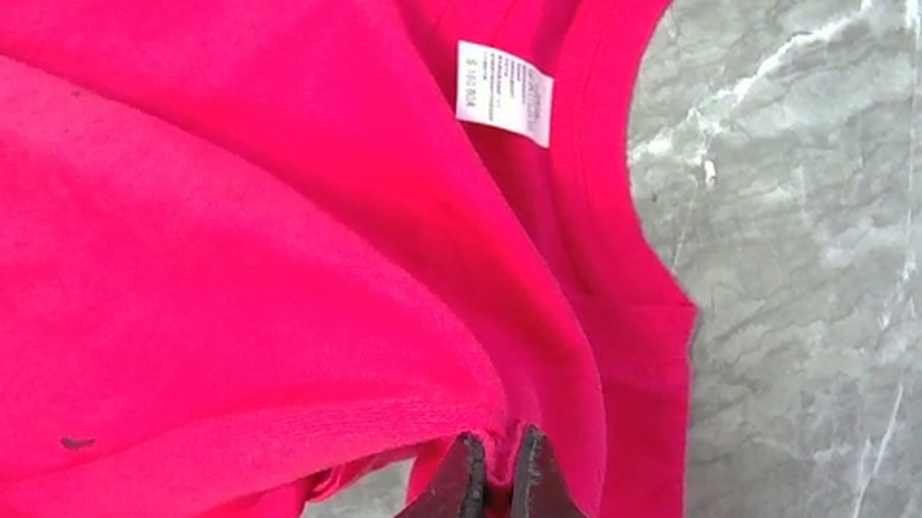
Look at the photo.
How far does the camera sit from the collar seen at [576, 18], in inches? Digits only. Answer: 10.4
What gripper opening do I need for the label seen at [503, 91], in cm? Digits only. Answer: 3.4
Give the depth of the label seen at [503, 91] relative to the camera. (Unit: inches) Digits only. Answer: 10.0
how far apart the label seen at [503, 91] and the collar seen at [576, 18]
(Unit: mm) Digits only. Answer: 40
